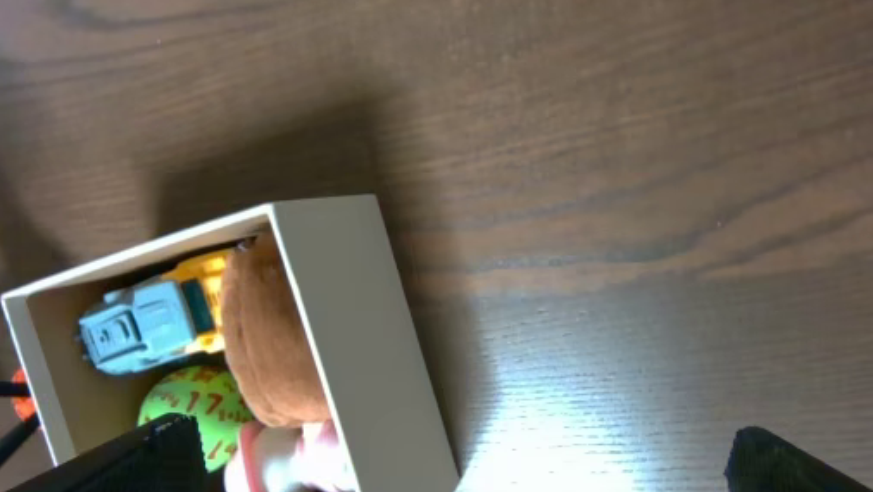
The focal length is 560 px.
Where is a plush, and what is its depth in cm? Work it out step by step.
Position in the image: (268, 354)
Opposite edges: (234, 248), (291, 426)
Size in pixels = √((291 − 234)² + (426 − 248)²) = 187 px
Physical size ≈ 9.7 cm
Distance = focal length × physical size / size in pixels = 560 × 9.7 / 187 = 29.0 cm
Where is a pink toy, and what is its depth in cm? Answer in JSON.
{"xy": [290, 461], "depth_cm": 32.9}
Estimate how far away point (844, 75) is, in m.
0.258
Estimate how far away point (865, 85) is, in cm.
25.6
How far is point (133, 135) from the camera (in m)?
0.385
